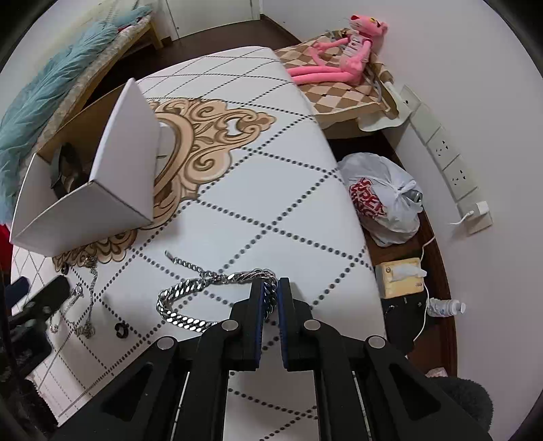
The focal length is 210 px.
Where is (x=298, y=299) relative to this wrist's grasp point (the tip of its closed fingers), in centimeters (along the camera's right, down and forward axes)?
(1.7, 0.7, -0.2)

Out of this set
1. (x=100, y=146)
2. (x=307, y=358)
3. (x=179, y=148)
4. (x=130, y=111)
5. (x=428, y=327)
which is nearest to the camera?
(x=307, y=358)

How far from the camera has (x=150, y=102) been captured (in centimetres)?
20.9

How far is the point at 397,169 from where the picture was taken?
47.2 cm

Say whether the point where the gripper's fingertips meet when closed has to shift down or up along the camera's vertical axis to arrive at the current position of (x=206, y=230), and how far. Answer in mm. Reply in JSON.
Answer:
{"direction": "up", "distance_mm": 37}

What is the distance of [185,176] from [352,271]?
0.486 feet

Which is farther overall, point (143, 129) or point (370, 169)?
point (370, 169)

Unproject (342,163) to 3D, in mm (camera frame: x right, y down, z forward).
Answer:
(217, -203, 579)

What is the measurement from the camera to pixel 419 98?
37.4 centimetres

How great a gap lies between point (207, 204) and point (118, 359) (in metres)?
0.154

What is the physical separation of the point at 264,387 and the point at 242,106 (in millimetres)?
243

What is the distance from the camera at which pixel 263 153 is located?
0.539 feet

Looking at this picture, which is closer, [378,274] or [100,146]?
[100,146]

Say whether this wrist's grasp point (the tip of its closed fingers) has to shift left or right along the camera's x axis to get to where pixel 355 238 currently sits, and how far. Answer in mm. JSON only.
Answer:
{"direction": "right", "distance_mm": 58}

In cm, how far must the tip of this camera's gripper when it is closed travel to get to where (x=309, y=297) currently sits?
2.5

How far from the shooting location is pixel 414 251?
0.545 metres

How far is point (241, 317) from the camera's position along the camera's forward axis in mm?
87

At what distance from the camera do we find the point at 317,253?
5.35 inches

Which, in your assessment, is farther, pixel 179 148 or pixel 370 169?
pixel 370 169

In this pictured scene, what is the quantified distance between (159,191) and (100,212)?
58 mm

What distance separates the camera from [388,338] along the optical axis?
46.2 centimetres

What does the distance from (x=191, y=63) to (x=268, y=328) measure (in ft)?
1.205

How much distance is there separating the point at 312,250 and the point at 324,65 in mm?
734

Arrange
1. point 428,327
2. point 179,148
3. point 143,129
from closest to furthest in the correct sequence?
point 143,129 < point 179,148 < point 428,327

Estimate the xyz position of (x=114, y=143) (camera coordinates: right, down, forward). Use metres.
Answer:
(-0.103, -0.058, 0.101)

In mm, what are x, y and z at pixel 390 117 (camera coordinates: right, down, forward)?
(357, -336, 475)

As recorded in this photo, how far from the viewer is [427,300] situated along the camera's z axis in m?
0.468
